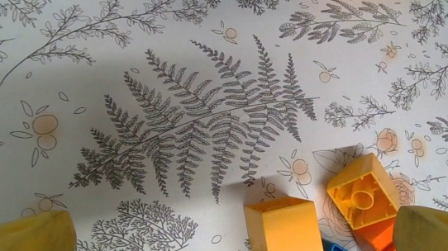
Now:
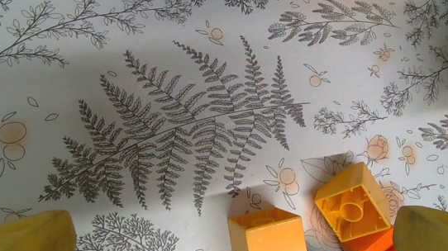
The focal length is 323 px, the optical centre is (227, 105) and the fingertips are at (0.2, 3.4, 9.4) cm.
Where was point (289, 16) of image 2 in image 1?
[299, 16]
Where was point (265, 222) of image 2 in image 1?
[280, 207]
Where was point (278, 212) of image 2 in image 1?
[292, 200]
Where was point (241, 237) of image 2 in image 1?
[258, 222]
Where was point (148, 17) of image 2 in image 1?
[167, 19]
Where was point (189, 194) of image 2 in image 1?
[207, 183]
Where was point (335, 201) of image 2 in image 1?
[346, 191]
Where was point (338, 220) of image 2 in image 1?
[350, 209]
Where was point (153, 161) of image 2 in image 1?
[173, 151]
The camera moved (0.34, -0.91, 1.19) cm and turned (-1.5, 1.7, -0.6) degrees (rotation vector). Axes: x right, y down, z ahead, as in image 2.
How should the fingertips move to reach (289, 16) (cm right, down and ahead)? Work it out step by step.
Same point in image 1: (299, 16)
Lens distortion: small
With the camera's turn undone = (299, 16) rotated by (1.5, -1.7, 0.6) degrees = (290, 8)
Disparity in y = 8 - 16 = -8 px, too small to triangulate
Depth by eye: about 22.0 cm
Right of the camera = (x - centre x) * depth / focal length = (289 - 227) * 22.0 / 323 = 4.2 cm
Down from the camera = (y - centre y) * depth / focal length = (16 - 105) * 22.0 / 323 = -6.1 cm
From the fingertips = (right, down, depth) - fingertips = (4.2, -6.1, 22.0) - (0.2, 3.4, 9.4) = (4.0, -9.5, 12.6) cm
Would the fingertips close on that exact spot? no
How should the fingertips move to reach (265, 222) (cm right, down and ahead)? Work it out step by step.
Same point in image 1: (280, 207)
Lens distortion: small
With the camera's turn undone = (280, 207) rotated by (1.5, -1.7, 0.6) degrees = (269, 198)
Disparity in y = 198 - 222 = -24 px
Pixels from centre = 198 - 105 = 93 px
Depth = (focal length * move down - pixels from centre * move ahead) / disparity = (323 * (-0.91) - 93 * 1.19) / (-24) = (-293.93 - 110.67) / (-24) = -404.6 / (-24) = 16.9 cm
Right of the camera = (x - centre x) * depth / focal length = (265 - 227) * 16.9 / 323 = 2.0 cm
Down from the camera = (y - centre y) * depth / focal length = (222 - 105) * 16.9 / 323 = 6.1 cm
From the fingertips = (right, down, depth) - fingertips = (2.0, 6.1, 16.9) - (0.2, 3.4, 9.4) = (1.8, 2.7, 7.5) cm
Would the fingertips close on that exact spot? no
